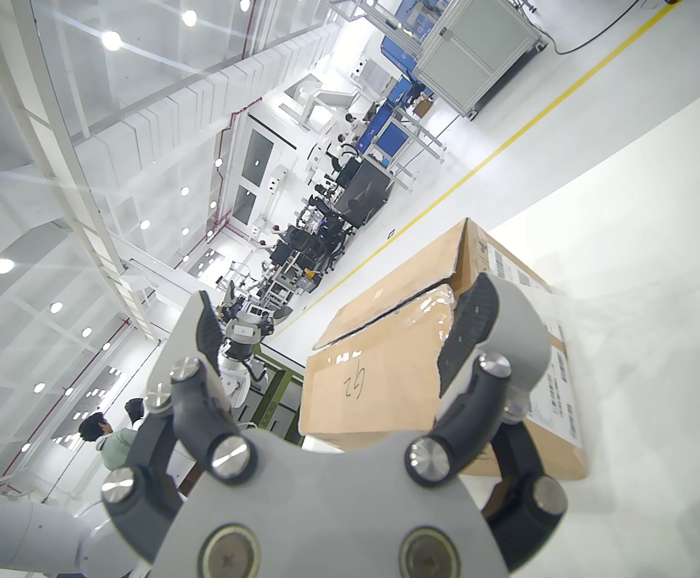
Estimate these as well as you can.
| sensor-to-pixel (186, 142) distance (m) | 3.91 |
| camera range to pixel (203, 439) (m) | 0.06 |
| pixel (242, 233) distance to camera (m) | 5.89 |
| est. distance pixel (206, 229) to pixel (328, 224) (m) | 2.91 |
